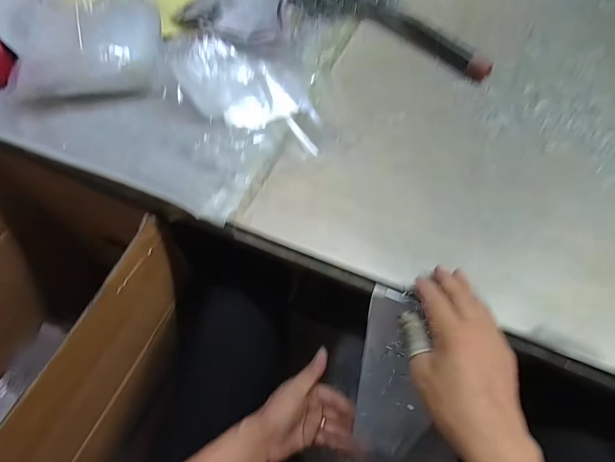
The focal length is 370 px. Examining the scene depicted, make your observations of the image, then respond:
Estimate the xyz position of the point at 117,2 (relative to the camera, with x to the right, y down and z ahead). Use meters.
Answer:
(-0.294, -0.353, 0.564)

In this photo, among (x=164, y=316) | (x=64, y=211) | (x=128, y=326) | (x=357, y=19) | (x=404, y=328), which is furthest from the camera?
(x=64, y=211)

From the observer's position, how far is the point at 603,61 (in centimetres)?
55.2

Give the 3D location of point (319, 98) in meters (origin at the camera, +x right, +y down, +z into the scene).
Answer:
(0.017, -0.187, 0.516)

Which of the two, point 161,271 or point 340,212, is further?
point 161,271

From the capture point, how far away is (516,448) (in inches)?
9.79

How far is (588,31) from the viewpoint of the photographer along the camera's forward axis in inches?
23.40

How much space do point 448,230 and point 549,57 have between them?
37.1 centimetres

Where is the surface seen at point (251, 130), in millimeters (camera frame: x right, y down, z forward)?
(-74, -133, 482)

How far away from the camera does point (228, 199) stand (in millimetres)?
435

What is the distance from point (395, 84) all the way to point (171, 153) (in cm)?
32.5

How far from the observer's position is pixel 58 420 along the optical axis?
1.272 feet

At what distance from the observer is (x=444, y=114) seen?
49.5 centimetres

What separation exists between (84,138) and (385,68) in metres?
0.432

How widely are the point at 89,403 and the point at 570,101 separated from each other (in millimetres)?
740

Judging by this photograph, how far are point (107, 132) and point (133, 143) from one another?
4.4cm

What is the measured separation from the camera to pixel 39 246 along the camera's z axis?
689 mm

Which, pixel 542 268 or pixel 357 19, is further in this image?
pixel 357 19

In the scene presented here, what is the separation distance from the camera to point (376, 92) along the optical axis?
1.710ft

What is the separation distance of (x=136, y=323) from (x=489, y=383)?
405 mm

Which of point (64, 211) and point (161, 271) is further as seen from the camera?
point (64, 211)

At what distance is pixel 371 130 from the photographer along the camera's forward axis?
0.489 metres

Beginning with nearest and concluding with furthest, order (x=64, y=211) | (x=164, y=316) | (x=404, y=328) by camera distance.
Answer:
(x=404, y=328) < (x=164, y=316) < (x=64, y=211)
